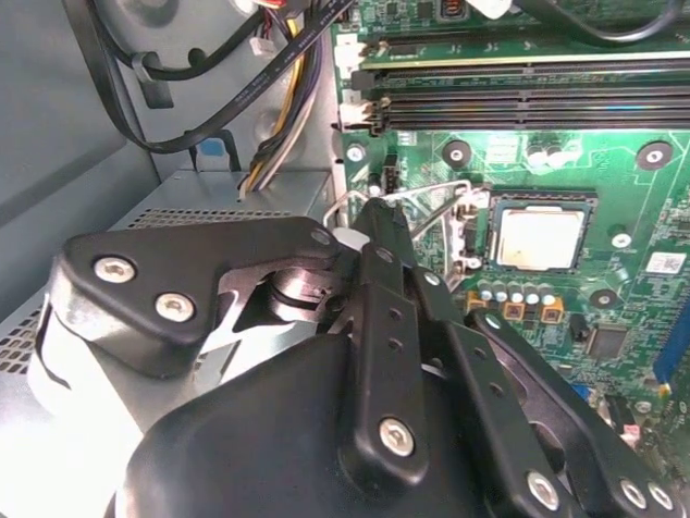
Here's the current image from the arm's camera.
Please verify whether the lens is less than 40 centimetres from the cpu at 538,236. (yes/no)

Yes.

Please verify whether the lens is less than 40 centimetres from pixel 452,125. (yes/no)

Yes.

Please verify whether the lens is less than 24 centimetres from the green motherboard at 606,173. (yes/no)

Yes.

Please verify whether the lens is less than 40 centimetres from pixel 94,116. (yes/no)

Yes.

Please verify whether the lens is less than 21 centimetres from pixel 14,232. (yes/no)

Yes.

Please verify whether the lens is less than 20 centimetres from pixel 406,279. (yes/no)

Yes.

